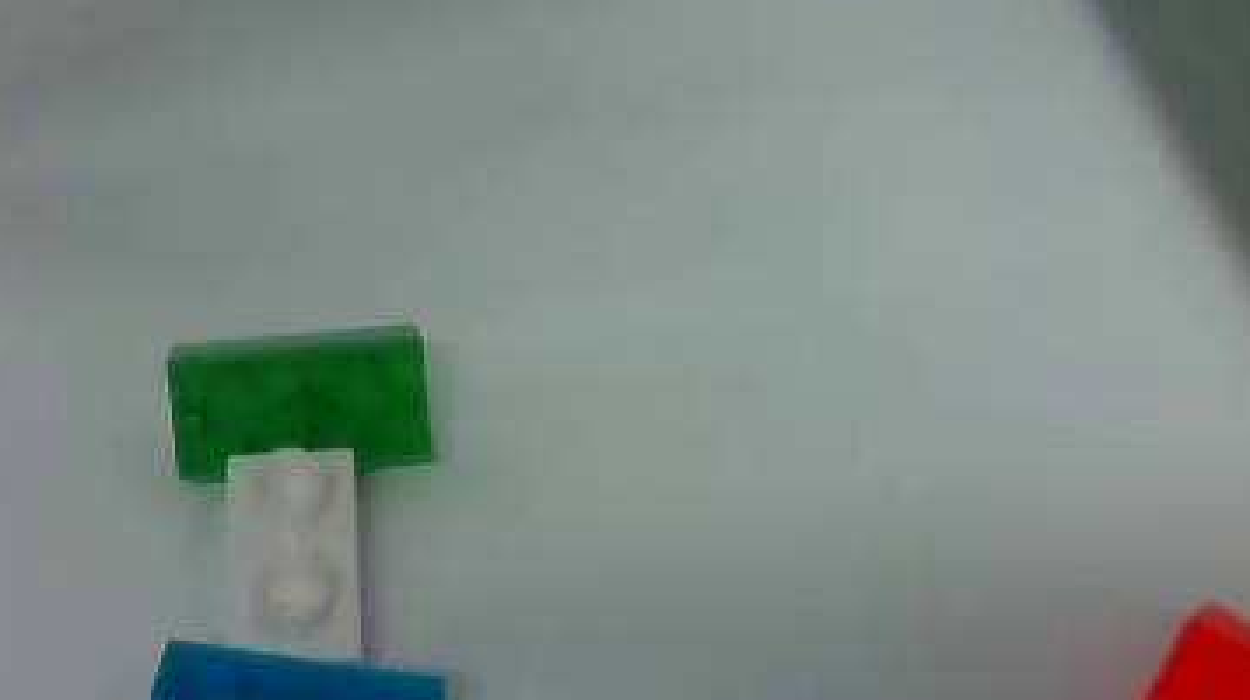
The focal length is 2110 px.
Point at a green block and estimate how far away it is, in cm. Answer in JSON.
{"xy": [295, 407], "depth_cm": 26.0}
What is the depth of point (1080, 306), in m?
0.286
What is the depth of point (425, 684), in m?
0.231
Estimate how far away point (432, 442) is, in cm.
26.3
